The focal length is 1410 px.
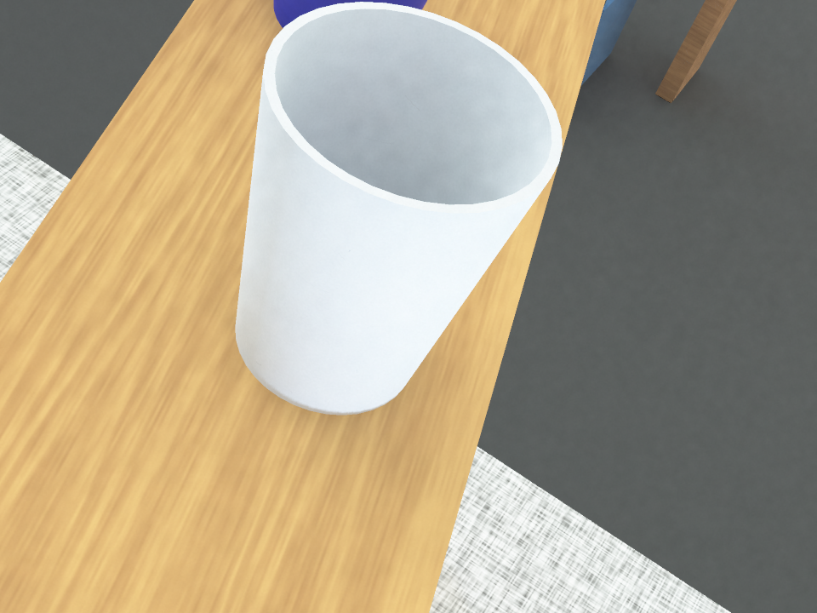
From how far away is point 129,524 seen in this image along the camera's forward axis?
0.381m

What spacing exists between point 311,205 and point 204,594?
0.351 ft

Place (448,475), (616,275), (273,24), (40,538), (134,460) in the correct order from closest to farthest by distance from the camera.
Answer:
1. (40,538)
2. (134,460)
3. (448,475)
4. (273,24)
5. (616,275)

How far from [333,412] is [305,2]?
6.92 inches

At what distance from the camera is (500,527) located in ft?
3.354

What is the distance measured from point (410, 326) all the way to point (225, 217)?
10.4 centimetres

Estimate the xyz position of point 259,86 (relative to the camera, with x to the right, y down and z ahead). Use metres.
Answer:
(-0.054, -0.080, 0.516)

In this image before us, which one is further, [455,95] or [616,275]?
[616,275]

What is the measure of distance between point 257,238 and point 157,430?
0.064m

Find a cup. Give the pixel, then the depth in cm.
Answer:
(357, 244), 35.9 cm

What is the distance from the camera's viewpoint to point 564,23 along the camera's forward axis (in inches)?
23.61

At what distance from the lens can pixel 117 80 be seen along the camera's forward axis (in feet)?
8.018

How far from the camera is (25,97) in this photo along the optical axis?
235.2cm

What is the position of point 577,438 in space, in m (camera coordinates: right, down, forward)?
(0.264, 0.206, 2.201)

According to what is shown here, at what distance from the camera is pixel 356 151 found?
42.7 cm

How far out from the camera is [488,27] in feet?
1.908

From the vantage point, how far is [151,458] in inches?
15.60

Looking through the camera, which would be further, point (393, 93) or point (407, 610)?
point (393, 93)
